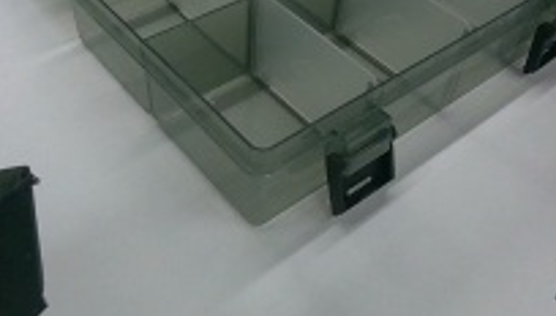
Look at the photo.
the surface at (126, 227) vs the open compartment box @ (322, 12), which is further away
open compartment box @ (322, 12)
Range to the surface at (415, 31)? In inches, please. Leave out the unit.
9.2
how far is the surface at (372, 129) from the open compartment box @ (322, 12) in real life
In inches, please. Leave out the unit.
3.3
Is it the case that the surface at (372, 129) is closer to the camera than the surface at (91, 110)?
Yes
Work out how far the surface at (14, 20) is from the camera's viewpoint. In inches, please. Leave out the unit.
10.5
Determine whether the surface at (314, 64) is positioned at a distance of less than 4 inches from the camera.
No
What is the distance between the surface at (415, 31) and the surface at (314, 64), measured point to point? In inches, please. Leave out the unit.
1.9
